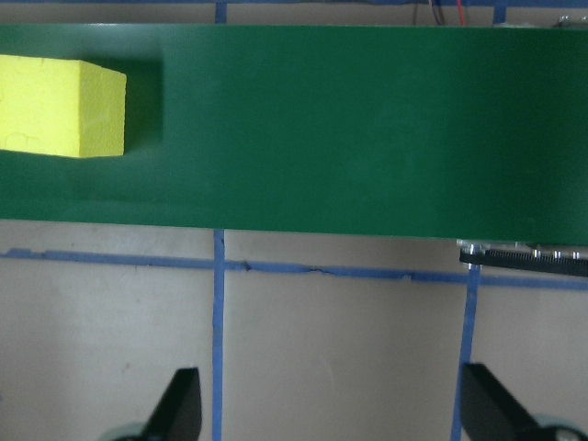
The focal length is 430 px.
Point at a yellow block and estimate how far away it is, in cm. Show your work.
Location: (59, 106)
Edges: (58, 155), (65, 60)
Size in the image = √((65 − 58)² + (155 − 60)²) = 95 px
Actual size ≈ 6.0 cm
Depth = focal length × actual size ÷ size in the image = 430 × 6.0 ÷ 95 = 27.2 cm
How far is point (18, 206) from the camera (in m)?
0.34
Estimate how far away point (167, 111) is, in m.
0.32
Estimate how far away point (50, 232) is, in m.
0.42
